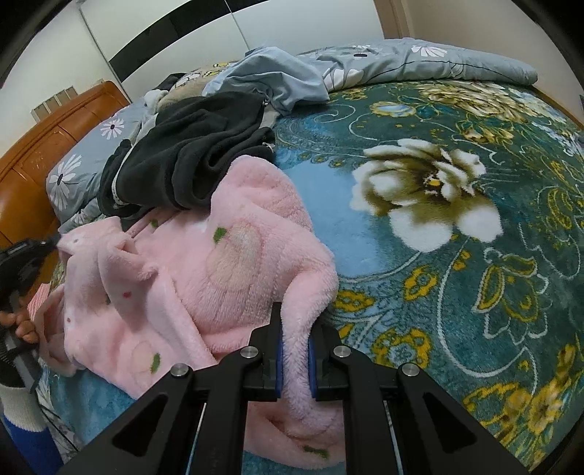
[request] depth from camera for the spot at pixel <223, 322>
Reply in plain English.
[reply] The range from the camera to the spot at pixel <223, 322> is 124 mm.
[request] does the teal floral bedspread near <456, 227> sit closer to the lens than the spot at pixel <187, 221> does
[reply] yep
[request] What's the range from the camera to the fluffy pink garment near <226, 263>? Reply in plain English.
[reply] The camera is separated from the fluffy pink garment near <226, 263> by 127 mm.
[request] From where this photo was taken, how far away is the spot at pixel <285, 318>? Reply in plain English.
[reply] From the viewpoint of this photo, the spot at pixel <285, 318> is 99 mm away.
